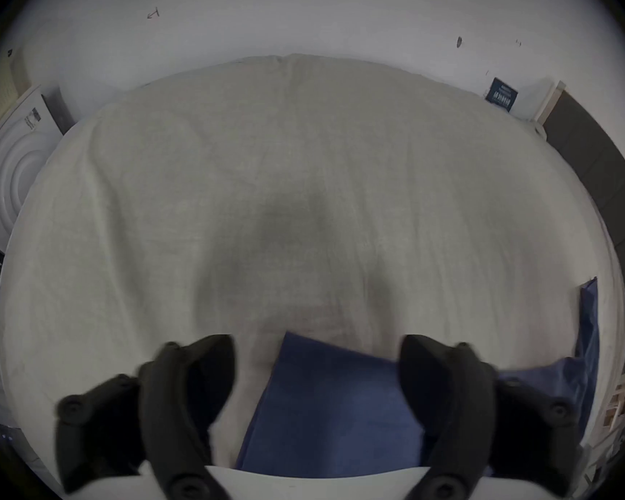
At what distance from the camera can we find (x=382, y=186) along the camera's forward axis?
0.177 metres

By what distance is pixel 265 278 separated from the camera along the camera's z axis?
0.134 meters

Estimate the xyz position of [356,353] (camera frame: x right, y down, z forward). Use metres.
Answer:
(0.027, 0.064, 0.115)

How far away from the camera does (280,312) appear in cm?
12.5

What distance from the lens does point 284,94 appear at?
0.839ft

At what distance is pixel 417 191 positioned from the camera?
17.8 centimetres

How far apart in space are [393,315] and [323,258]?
6.2cm

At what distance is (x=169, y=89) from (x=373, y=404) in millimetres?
614

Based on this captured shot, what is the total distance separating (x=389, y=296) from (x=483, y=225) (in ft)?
0.469

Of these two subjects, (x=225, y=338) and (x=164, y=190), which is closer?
(x=225, y=338)

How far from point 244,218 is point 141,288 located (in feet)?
0.334

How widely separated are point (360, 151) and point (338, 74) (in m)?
0.288

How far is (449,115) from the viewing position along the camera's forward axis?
0.935 ft

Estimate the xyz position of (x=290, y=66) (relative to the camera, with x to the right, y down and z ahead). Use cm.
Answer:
(-5.0, -40.3, 33.5)

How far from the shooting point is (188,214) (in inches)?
5.98

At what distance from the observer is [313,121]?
21.9 cm

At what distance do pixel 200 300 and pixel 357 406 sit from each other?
0.122 metres

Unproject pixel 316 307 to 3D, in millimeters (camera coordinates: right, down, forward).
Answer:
(2, 37, 128)

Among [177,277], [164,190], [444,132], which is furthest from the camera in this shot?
[444,132]

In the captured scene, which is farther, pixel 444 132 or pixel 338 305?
pixel 444 132

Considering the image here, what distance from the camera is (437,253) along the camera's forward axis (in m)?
0.150

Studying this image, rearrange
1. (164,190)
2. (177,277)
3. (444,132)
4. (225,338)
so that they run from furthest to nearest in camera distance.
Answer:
1. (444,132)
2. (164,190)
3. (177,277)
4. (225,338)

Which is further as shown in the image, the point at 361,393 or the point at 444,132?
the point at 444,132
